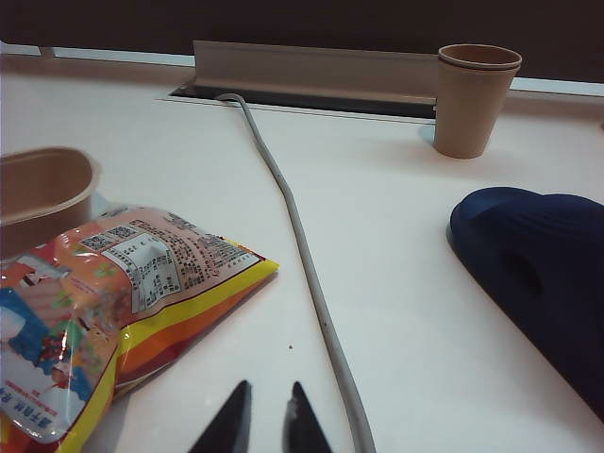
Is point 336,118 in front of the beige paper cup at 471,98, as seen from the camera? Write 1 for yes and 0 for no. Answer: 0
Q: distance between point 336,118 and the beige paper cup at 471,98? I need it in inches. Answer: roughly 7.1in
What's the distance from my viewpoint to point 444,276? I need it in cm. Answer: Around 30.6cm.
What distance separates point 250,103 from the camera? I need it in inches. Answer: I'd say 23.4in.
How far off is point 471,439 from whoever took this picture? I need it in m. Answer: I'd say 0.212m.
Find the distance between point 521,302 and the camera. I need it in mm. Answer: Roughly 264mm from the viewpoint.
